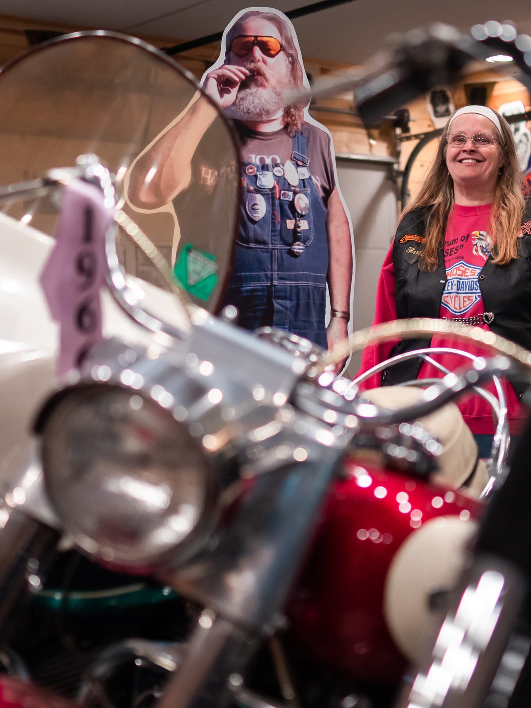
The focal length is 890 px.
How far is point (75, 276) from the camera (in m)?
0.719
